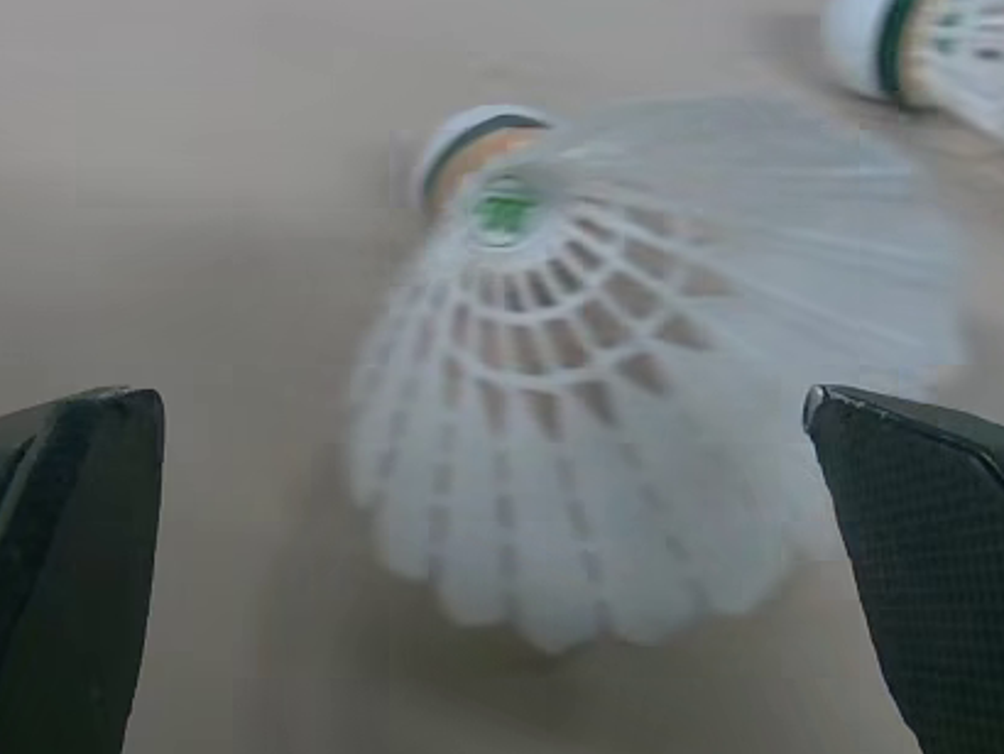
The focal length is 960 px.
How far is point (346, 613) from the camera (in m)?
0.111
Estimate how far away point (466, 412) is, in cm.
13.8
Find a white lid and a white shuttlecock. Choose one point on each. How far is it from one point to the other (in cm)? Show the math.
White lid: pixel (860, 6), depth ≈ 19.3 cm
White shuttlecock: pixel (603, 339), depth ≈ 14.5 cm
Offset in the image plane ≈ 9.2 cm
Depth offset = 19.3 − 14.5 = 4.8 cm
Distance = √(offset in the image plane² + depth offset²) = √(9.2² + 4.8²) = 10.4 cm
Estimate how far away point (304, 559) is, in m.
0.116
